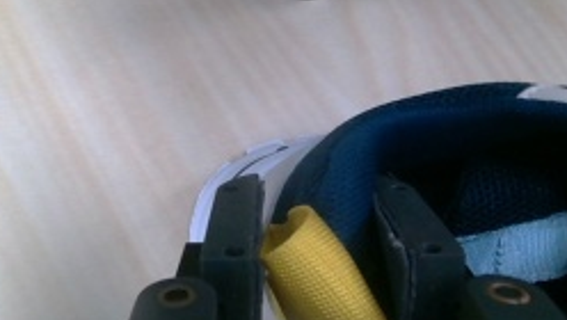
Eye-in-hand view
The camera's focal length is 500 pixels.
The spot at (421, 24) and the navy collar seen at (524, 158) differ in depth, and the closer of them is the navy collar seen at (524, 158).
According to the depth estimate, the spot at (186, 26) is 19cm from the camera.
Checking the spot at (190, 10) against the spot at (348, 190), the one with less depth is the spot at (348, 190).
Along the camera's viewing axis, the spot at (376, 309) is 9cm out.
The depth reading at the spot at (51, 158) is 18cm.
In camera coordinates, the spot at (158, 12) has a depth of 19cm.
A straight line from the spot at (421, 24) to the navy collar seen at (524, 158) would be 9cm long.
